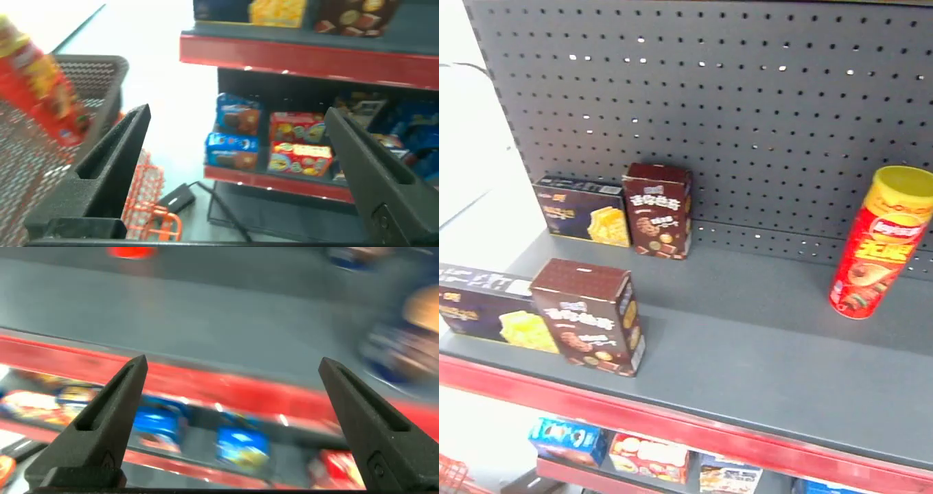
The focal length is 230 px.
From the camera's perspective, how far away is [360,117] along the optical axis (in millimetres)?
626

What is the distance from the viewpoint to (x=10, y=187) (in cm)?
32.9

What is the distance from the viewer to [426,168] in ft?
1.778

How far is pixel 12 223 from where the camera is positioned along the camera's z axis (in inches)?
11.81

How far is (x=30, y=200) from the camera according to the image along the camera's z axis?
0.319 meters

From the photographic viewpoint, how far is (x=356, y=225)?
947 mm

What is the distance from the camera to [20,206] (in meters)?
0.314

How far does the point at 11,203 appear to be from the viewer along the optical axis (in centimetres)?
31.5
